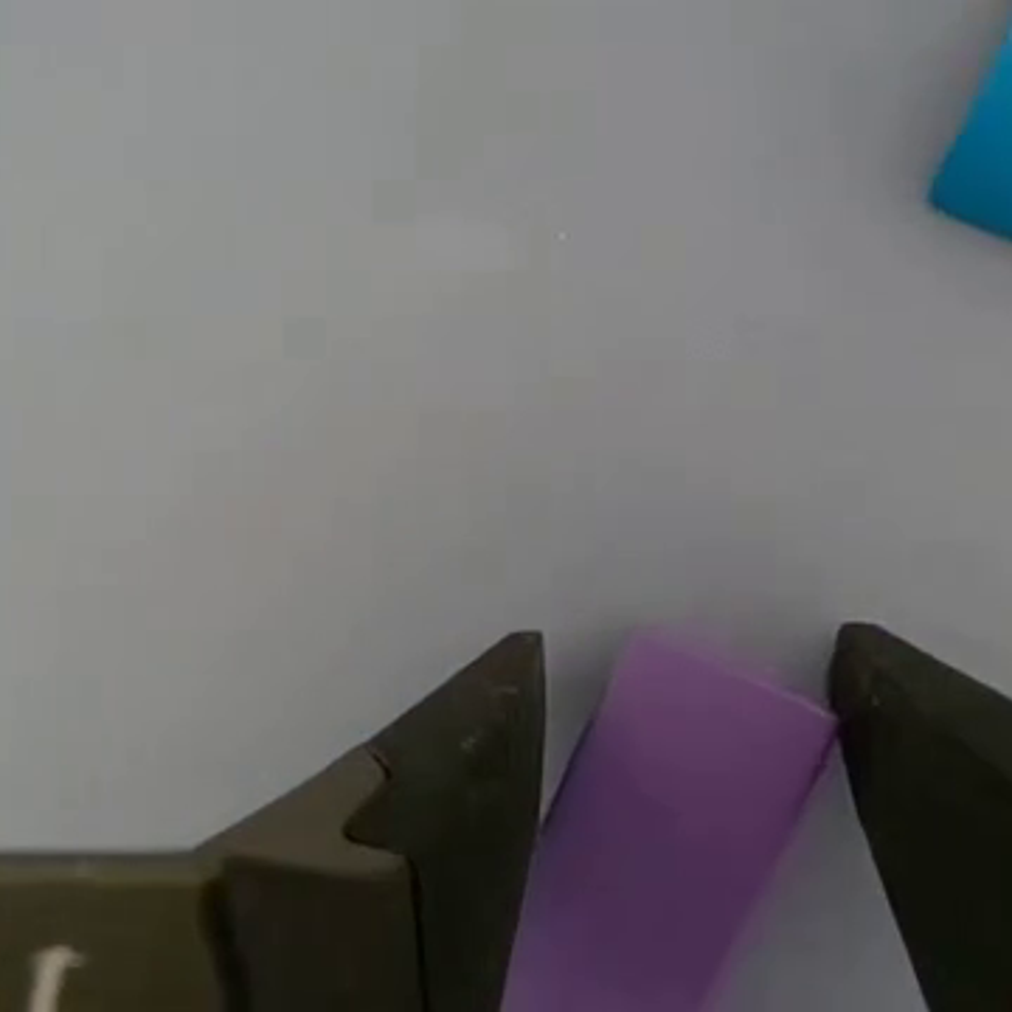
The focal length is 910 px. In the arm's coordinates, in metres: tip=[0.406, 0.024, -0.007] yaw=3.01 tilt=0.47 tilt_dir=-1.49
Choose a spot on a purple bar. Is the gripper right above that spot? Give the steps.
Purple bar: at (698, 760)
Where the gripper would land: (688, 666)
Offset right in the image ≈ 0.001 m
Offset up in the image ≈ -0.009 m
Image right, in the arm's axes = (cos(yaw), sin(yaw)) = (cos(3.01), sin(3.01)) = (-0.991, 0.131)
Image up, in the arm's axes = (-sin(yaw), cos(yaw)) = (-0.131, -0.991)
Move = offset right × image right + offset up × image up = 0.001 × (-0.991, 0.131) + (-0.009) × (-0.131, -0.991) = (0.000, 0.009) m
New position = tip + move = (0.406, 0.024) + (0.000, 0.009) = (0.406, 0.033) m
Length of the move = √(0.000² + 0.009²) = 0.009 m
Lined up (within 0.02 m)? 0.009 < 0.02, so yes
